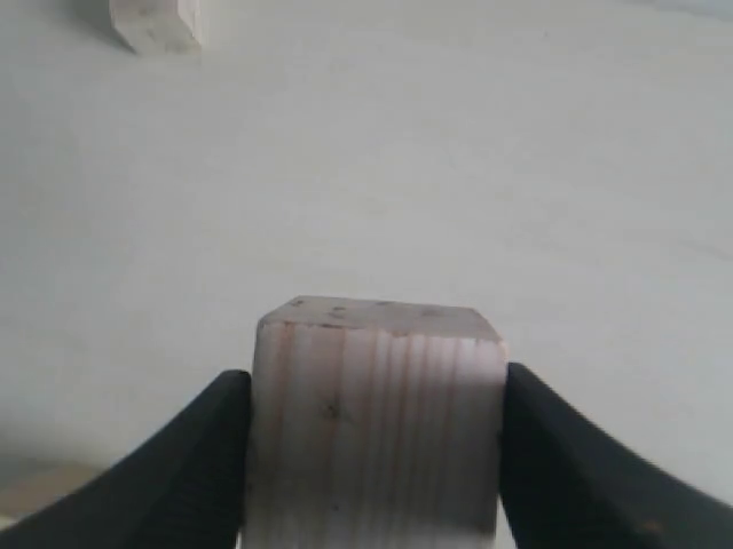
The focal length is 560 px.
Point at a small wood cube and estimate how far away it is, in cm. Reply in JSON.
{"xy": [337, 448], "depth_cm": 8.3}
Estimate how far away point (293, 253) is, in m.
0.324
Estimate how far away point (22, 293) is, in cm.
33.0
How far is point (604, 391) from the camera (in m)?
0.304
